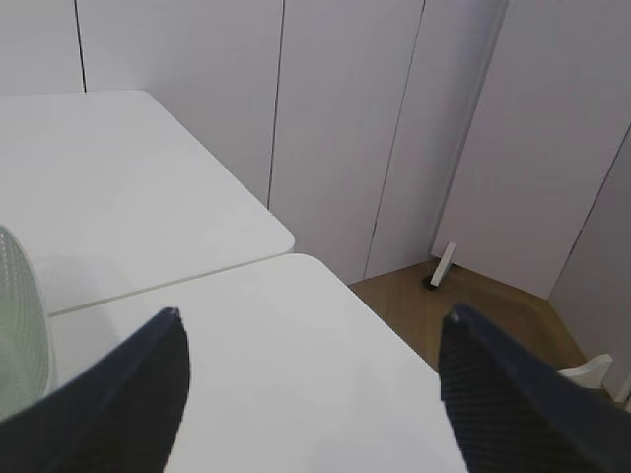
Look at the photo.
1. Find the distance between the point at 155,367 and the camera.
0.10 m
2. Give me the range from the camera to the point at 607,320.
1.30 m
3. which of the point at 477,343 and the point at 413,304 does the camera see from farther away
the point at 413,304
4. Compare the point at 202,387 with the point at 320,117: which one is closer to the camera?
the point at 202,387
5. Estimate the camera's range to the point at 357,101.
1.27 m
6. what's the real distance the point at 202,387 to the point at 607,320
1.29 m
